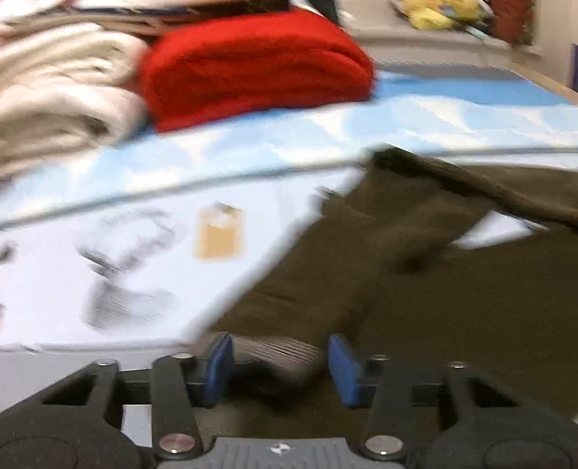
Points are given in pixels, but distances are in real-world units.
Query: Measure the spot at [432, 374] to the spot at [432, 120], straight line. Tell me briefly.
Result: Around 855 mm, point to point.
Query: Tell me by how much the spot at [39, 197] is farther from the camera than the spot at [388, 366]. Tell me briefly.
Result: By about 611 mm.
Query: Identify the one closer to the camera: the spot at [432, 374] or the spot at [502, 150]. Answer in a sentence.
Result: The closer one is the spot at [432, 374].
Query: what depth is the spot at [55, 249] at
Tell me briefly.
Result: Approximately 534 mm.
Query: How far do you reckon the spot at [502, 150] is from the spot at [55, 249]? Answer in a sentence.
Result: I'd say 931 mm.
